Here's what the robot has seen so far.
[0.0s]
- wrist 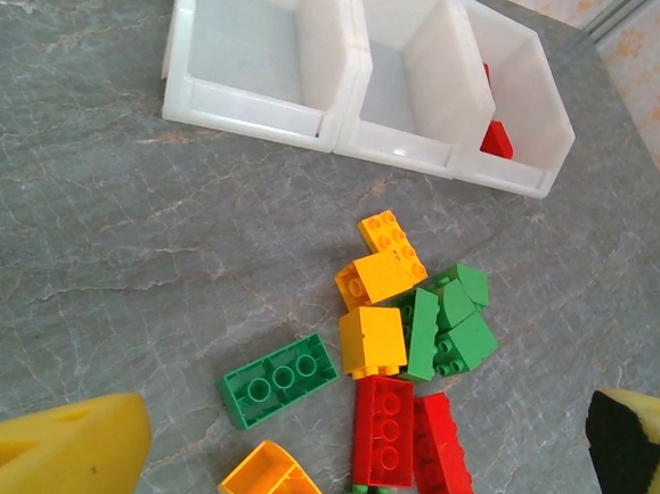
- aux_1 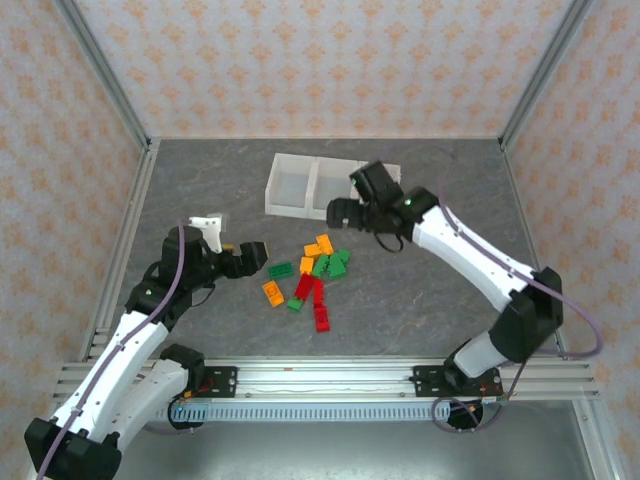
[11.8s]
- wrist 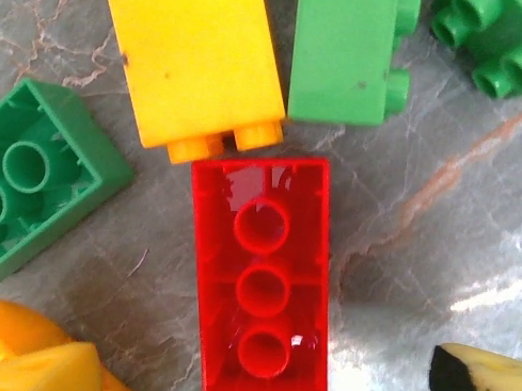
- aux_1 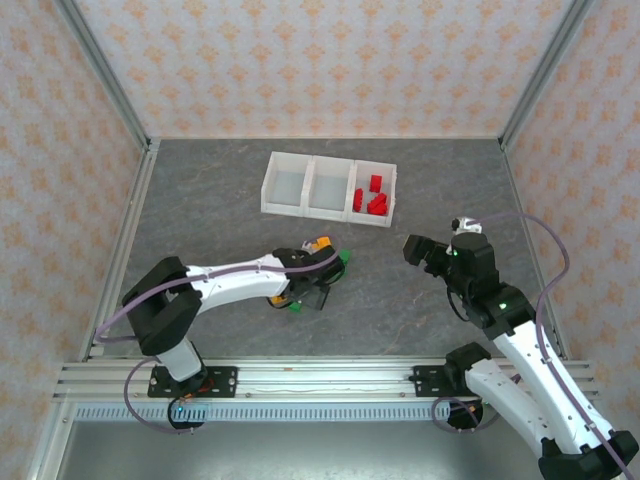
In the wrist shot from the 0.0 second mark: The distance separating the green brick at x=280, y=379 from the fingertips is 19 cm.
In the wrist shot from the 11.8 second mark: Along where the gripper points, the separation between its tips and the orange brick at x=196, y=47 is 2 cm.
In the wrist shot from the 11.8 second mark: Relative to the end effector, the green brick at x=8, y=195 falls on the left.
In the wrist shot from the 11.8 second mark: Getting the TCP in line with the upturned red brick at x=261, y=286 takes 0 cm right and 1 cm up.
